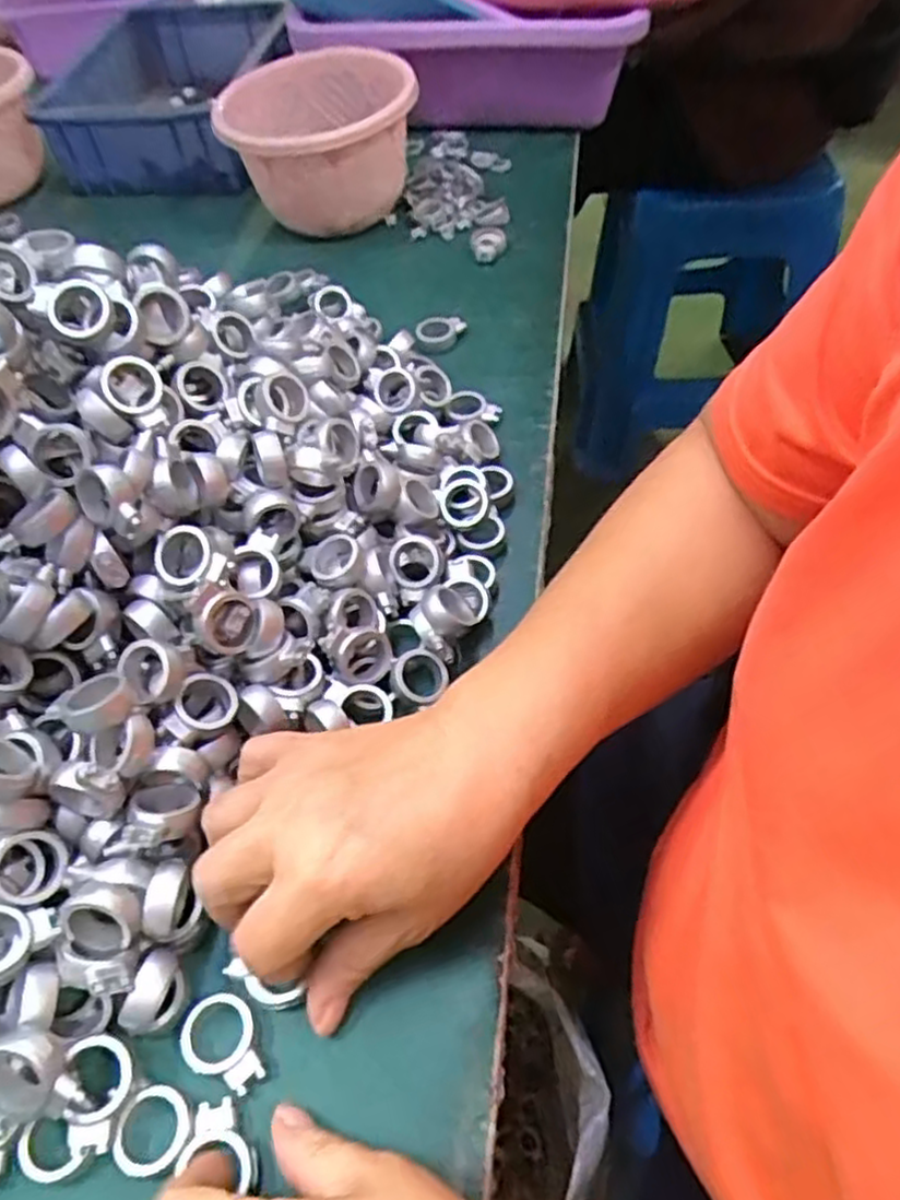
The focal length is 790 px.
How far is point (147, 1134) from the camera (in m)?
0.263
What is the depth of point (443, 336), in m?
0.506
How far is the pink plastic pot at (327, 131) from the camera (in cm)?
56.6
